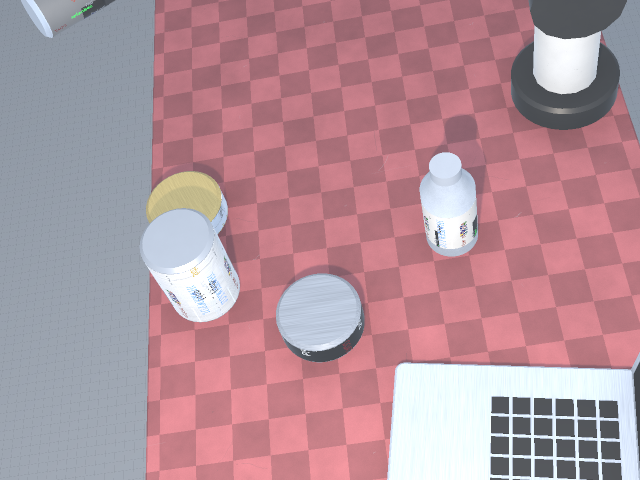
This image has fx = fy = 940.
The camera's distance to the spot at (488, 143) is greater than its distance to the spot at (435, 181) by 152 mm.
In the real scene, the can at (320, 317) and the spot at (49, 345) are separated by 958 mm, point to point.
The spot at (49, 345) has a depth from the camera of 1719 mm.
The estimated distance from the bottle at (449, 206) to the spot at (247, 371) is 258 mm.
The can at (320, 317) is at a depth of 909 mm.
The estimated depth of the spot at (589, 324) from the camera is 895 mm.
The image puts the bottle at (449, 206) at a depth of 885 mm.
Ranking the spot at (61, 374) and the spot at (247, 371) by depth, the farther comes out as the spot at (61, 374).
